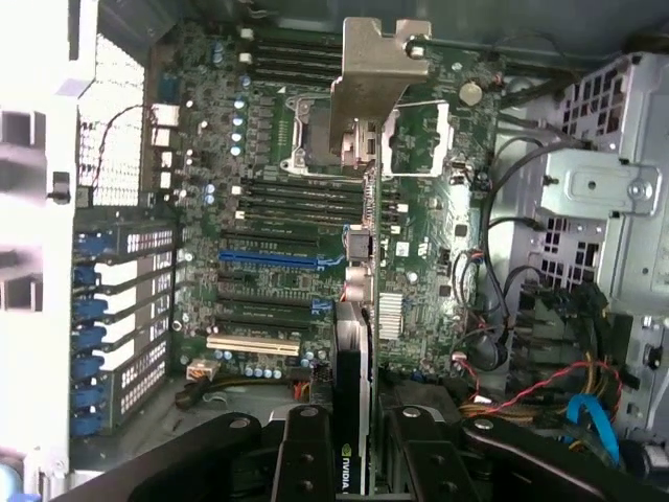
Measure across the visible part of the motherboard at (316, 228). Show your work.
True span ≈ 30.1 cm
Endpoints: (302, 366), (337, 36)
Span in the image = √((337 − 302)² + (366 − 36)²) = 332 px
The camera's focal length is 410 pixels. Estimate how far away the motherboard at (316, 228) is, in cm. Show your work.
Depth = focal length × true span ÷ span in the image = 410 × 30.1 ÷ 332 = 37.2 cm
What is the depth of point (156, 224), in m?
0.337
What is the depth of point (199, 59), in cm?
36.6
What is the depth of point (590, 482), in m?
0.077
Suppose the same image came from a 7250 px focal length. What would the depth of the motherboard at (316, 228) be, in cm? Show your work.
Depth = focal length × true span ÷ span in the image = 7250 × 30.1 ÷ 332 = 657.3 cm
